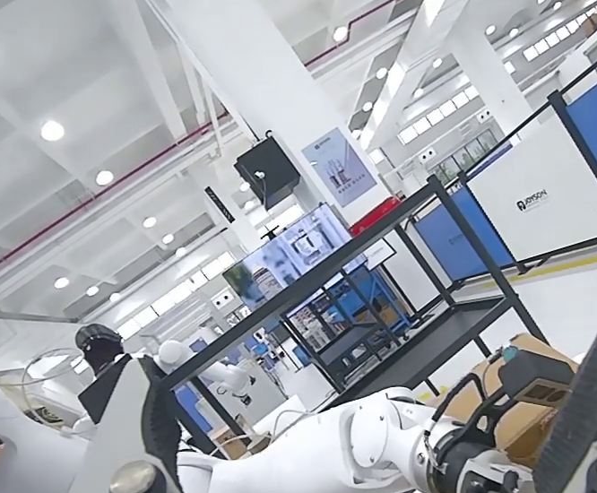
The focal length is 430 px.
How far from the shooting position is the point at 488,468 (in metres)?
0.31

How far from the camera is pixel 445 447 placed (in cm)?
35.0

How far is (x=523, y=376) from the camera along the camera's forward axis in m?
0.31

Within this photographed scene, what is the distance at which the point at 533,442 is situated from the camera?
0.42 m

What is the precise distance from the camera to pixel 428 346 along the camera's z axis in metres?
1.08

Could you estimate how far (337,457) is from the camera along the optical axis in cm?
45.4
